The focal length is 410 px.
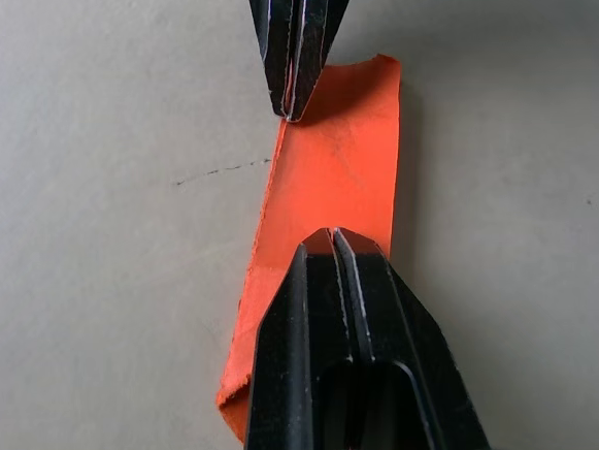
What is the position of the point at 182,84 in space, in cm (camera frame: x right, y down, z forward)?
(-4.0, -4.8, 13.7)

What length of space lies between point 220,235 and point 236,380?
4.0 cm

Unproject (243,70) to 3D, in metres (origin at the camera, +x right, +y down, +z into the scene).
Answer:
(-0.019, -0.053, 0.139)

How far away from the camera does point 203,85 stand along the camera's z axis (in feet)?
0.449

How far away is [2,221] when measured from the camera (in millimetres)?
116

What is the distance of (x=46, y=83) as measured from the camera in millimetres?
138

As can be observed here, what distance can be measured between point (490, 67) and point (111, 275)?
0.462 feet

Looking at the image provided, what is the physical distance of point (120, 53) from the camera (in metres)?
0.144

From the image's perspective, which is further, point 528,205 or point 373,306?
point 528,205

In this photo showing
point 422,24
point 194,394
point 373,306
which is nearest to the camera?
point 373,306

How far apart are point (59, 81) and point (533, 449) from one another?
0.581 ft

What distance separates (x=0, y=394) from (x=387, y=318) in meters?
0.096

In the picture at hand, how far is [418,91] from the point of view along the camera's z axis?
13.6 centimetres

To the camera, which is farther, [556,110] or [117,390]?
[556,110]

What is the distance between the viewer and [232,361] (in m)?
0.095

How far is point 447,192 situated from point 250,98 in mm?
70

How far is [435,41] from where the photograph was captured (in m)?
0.146

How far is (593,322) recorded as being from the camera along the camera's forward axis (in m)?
0.104

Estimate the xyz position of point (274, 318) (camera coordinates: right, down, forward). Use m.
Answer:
(-0.004, 0.015, 0.067)

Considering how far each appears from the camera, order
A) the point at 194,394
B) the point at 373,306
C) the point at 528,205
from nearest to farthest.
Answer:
the point at 373,306, the point at 194,394, the point at 528,205

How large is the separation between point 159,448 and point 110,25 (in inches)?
5.69

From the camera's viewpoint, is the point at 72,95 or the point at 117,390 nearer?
the point at 117,390

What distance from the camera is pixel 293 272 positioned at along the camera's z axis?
0.076 metres
